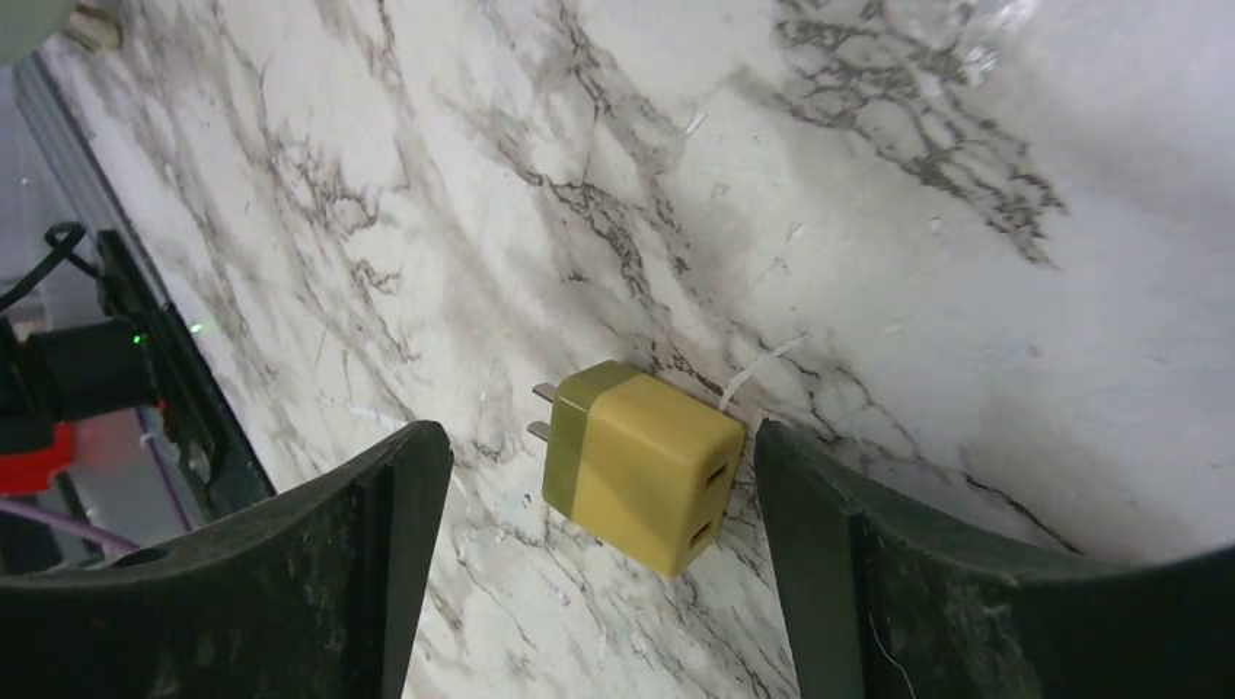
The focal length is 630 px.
The width of the yellow plug at (x=641, y=468) is 51 mm.
Between the table at (x=945, y=190) and the yellow plug at (x=641, y=468), the object deeper in the scene is the yellow plug.
